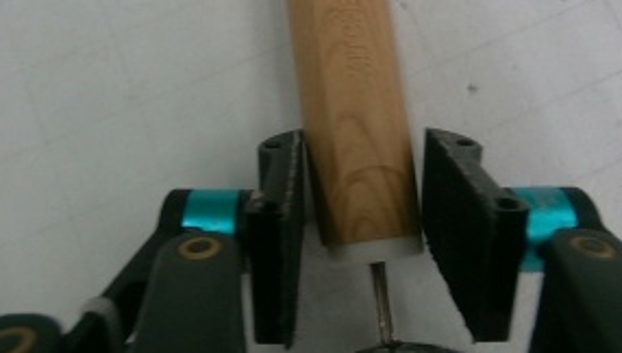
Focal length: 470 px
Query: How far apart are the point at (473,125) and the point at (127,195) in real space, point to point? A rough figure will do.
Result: Roughly 9cm.
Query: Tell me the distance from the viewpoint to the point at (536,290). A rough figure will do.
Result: Roughly 10cm.
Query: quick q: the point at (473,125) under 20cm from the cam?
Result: Yes.
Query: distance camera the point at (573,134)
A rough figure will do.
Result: Roughly 12cm.
